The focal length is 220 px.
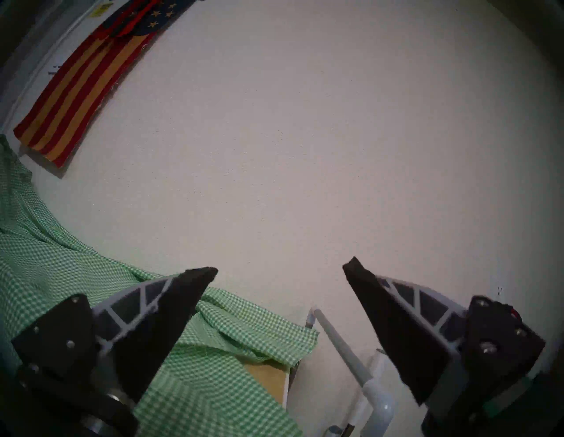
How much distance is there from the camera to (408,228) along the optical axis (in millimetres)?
412

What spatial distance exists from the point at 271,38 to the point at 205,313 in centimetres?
66.2

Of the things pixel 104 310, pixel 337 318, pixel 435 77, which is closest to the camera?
pixel 104 310

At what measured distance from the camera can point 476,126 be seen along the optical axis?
0.456 meters

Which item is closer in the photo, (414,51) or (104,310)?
(104,310)

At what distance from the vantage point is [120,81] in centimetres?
50.6

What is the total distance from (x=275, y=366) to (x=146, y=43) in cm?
85.2

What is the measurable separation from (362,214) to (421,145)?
0.216 metres

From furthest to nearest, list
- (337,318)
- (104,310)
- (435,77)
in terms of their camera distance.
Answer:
(435,77)
(337,318)
(104,310)

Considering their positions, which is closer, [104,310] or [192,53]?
[104,310]

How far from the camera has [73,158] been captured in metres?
0.464

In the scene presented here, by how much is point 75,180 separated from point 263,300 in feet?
1.770

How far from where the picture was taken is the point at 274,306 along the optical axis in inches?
15.71

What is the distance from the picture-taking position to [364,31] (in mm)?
520

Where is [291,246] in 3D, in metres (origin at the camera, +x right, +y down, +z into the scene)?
(0.025, 0.063, 0.419)

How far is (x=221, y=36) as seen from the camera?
0.529m

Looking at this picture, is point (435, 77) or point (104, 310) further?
point (435, 77)

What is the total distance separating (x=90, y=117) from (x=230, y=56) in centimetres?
40.9

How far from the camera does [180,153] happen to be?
457 millimetres

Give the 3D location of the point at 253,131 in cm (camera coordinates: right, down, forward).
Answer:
(-5.5, -18.0, 46.0)

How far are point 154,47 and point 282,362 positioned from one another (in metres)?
0.812

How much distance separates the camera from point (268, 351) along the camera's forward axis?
25.8cm

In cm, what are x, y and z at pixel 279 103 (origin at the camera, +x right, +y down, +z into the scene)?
(0.1, -25.3, 47.4)
